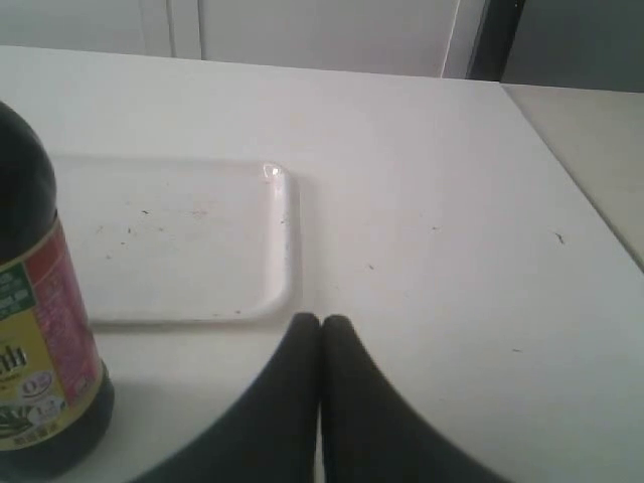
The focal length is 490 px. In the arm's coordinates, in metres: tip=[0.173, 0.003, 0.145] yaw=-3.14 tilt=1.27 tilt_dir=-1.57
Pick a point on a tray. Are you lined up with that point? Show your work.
Tray: at (182, 243)
Spot straight below the gripper: below the image
Error right in the image ≈ -0.099 m
Error up in the image ≈ 0.211 m
Image right, in the arm's axes = (cos(yaw), sin(yaw)) = (cos(-3.14), sin(-3.14)) = (-1.000, -0.002)
Image up, in the arm's axes = (-sin(yaw), cos(yaw)) = (0.002, -1.000)
Move = error right × image right + error up × image up = -0.099 × (-1.000, -0.002) + 0.211 × (0.002, -1.000) = (0.099, -0.211) m
Target = tip + move = (0.173, 0.003) + (0.099, -0.211) = (0.272, -0.208) m
Distance to move = √(0.099² + (-0.211)²) = 0.233 m
Lined up (within 0.02 m)? 0.233 ≥ 0.02, so no
